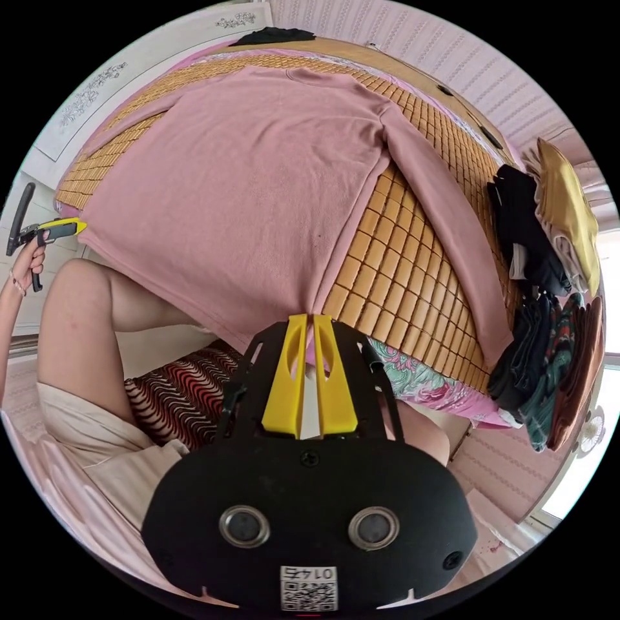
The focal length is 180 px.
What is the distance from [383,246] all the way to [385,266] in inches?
1.10

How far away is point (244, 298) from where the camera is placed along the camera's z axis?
207 mm

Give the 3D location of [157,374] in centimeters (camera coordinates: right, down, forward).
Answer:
(-32.3, 12.2, 29.0)

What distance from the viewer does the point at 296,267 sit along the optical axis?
0.21 metres

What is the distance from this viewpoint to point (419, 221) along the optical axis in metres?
0.23

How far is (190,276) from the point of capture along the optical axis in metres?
0.20

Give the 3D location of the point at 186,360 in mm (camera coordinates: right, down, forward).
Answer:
(-329, 115, 406)

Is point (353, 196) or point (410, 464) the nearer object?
point (410, 464)

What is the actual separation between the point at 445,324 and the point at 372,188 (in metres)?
0.23

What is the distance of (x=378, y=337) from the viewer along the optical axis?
0.22 m

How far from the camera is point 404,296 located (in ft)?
0.74

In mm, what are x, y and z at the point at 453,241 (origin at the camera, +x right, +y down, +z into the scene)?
(239, -126, 232)

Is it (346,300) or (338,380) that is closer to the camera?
(338,380)

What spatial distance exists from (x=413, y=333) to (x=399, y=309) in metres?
0.04

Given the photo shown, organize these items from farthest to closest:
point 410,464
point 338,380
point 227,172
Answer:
point 227,172, point 338,380, point 410,464

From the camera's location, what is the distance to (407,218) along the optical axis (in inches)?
8.86

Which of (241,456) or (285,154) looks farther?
(285,154)

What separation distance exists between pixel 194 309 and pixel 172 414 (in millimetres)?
210

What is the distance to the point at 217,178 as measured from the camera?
191 mm

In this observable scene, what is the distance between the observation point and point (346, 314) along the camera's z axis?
216 mm

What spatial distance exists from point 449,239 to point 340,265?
20.7cm

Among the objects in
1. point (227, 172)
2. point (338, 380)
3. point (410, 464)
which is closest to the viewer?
point (410, 464)

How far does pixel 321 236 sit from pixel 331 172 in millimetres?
108
